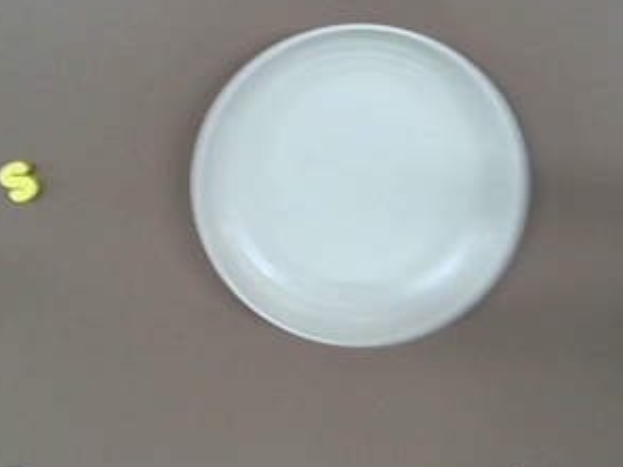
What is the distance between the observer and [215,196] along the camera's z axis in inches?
19.62

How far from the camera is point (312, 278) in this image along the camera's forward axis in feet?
1.709

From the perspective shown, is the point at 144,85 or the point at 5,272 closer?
the point at 144,85

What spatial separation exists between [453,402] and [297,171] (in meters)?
0.188

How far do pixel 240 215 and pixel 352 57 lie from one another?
0.119 meters

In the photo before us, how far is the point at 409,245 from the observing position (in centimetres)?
51.2

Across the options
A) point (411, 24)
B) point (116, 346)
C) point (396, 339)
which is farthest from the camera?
point (116, 346)

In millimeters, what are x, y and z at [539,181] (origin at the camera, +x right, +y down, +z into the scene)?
(142, -32, 501)

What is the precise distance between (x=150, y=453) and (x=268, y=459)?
8.2 centimetres

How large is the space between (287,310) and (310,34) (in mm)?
173

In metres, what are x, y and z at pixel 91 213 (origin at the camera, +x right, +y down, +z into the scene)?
(-0.140, -0.013, 0.522)

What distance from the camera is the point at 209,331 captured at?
0.542 m

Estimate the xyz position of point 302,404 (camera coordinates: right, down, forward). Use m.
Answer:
(-0.006, 0.115, 0.553)

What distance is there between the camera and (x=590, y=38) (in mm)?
475

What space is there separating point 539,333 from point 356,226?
0.459 ft

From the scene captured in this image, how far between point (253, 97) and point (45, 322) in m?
0.209

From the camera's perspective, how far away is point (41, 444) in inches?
22.55

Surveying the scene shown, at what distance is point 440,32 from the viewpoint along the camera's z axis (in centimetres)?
47.8

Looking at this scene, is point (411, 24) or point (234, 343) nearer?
point (411, 24)

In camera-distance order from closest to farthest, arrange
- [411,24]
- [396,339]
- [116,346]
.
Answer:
[411,24]
[396,339]
[116,346]

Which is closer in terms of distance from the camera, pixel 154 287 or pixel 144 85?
pixel 144 85

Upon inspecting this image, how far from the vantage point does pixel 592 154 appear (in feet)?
1.623

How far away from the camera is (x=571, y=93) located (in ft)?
1.591
